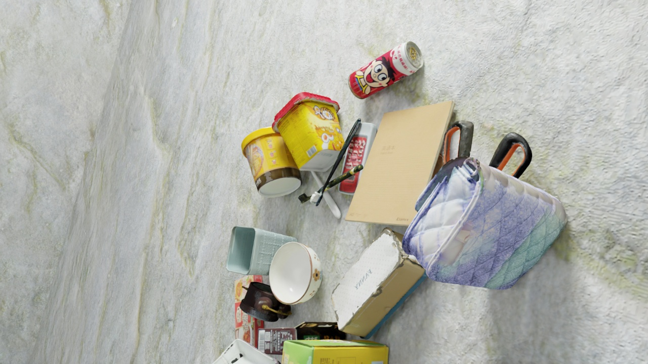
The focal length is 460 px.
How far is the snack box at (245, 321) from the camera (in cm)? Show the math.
Opposite edges: (252, 275), (254, 346)
True size ≈ 15.4 cm
Apparent size = √((254 − 252)² + (346 − 275)²) = 71 px
Distance from the camera = focal length × true size / apparent size = 460 × 15.4 / 71 = 99.8 cm
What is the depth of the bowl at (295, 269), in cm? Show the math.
Opposite edges: (294, 241), (294, 304)
True size ≈ 11.7 cm
Apparent size = 304 − 241 = 63 px
Distance from the camera = focal length × true size / apparent size = 460 × 11.7 / 63 = 85.4 cm
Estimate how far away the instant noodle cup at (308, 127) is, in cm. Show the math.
Opposite edges: (308, 92), (308, 171)
True size ≈ 15.2 cm
Apparent size = 171 − 92 = 79 px
Distance from the camera = focal length × true size / apparent size = 460 × 15.2 / 79 = 88.5 cm
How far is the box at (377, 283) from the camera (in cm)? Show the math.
Opposite edges: (406, 253), (338, 328)
True size ≈ 15.7 cm
Apparent size = √((406 − 338)² + (328 − 253)²) = 101 px
Distance from the camera = focal length × true size / apparent size = 460 × 15.7 / 101 = 71.5 cm
